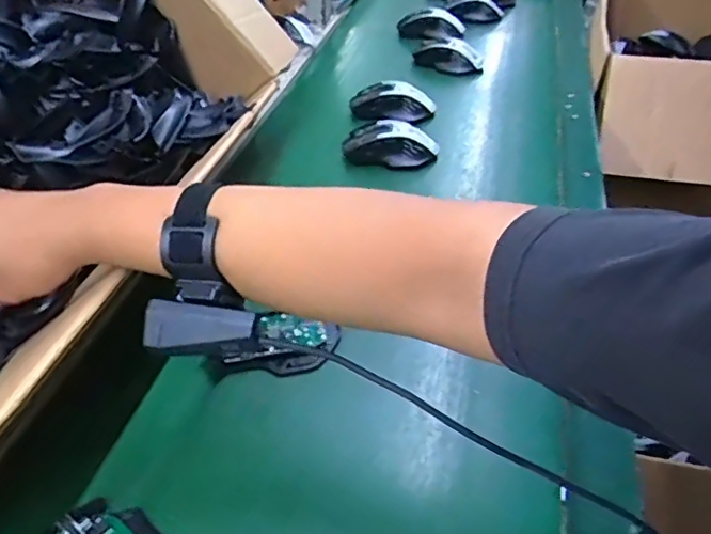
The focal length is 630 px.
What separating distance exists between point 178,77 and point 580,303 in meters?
0.52

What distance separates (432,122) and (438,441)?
517 mm

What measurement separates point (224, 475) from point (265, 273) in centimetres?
16.6

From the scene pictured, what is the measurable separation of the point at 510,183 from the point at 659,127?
0.38m

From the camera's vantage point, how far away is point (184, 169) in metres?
0.59

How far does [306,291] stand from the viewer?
376 mm

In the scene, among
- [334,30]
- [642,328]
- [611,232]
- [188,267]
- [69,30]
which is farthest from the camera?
[334,30]

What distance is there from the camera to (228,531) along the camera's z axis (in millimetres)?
414

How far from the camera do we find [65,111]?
1.866 feet

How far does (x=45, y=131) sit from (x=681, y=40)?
3.987 feet

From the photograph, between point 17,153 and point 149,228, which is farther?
point 17,153

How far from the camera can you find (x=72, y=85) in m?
0.59

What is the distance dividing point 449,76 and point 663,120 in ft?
1.09

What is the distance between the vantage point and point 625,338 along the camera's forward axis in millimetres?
262

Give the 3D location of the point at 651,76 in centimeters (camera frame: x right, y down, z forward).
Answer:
(42.0, -27.0, 88.7)

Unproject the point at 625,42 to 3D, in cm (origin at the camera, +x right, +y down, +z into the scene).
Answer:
(53.0, -44.2, 123.2)

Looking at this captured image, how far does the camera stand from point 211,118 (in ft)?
1.96

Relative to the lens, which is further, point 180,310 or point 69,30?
point 69,30

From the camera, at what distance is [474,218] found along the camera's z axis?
33.0cm

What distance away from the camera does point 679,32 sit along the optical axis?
4.105 feet

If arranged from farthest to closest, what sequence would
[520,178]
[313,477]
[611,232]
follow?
[520,178], [313,477], [611,232]

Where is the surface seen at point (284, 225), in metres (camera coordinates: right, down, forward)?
(-0.041, -0.024, 0.362)

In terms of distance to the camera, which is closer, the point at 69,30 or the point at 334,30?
the point at 69,30
